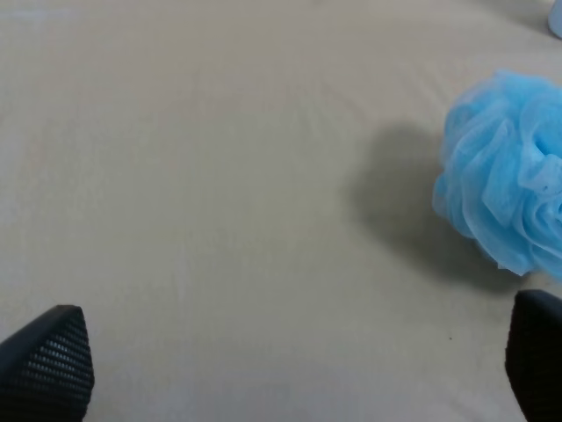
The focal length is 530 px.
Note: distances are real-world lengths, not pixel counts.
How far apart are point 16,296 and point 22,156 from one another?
0.410 feet

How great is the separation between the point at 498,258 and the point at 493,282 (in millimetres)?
54

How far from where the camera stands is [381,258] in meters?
0.400

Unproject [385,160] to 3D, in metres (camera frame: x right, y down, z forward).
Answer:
(0.085, -0.043, 0.449)

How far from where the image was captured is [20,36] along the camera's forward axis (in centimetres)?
51.6

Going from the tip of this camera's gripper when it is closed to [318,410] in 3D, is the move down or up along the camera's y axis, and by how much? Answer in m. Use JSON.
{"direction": "down", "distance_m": 0.098}

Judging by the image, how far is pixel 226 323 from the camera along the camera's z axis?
0.371m

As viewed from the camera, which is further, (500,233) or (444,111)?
(444,111)

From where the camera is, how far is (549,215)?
0.311 meters

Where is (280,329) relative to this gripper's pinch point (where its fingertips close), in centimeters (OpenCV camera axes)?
(-0.6, 5.3, 24.9)

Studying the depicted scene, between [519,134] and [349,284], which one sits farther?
[349,284]

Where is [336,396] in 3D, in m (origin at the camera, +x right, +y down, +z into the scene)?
(0.034, 0.118, 0.347)

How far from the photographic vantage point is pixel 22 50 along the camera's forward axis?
0.506 metres

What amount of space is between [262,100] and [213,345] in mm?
226

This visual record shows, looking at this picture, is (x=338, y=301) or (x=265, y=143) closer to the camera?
(x=338, y=301)

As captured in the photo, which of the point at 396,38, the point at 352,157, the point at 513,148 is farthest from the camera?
the point at 396,38

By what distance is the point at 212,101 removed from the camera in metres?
0.480

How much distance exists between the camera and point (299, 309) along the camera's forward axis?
0.378 metres

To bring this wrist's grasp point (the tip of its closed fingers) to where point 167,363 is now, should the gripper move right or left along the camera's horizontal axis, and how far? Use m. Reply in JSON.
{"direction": "left", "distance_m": 0.080}

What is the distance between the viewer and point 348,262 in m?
0.398

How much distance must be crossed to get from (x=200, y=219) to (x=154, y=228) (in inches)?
1.37

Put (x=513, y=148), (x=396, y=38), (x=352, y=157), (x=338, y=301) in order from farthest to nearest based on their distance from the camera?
(x=396, y=38) → (x=352, y=157) → (x=338, y=301) → (x=513, y=148)

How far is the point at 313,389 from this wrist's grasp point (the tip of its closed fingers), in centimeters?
24.5

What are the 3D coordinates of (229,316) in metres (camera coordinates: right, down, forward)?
(-0.038, 0.072, 0.373)

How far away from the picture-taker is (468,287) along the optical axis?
1.277 ft

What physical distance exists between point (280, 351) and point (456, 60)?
329 mm

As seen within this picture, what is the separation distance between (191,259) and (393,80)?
0.831ft
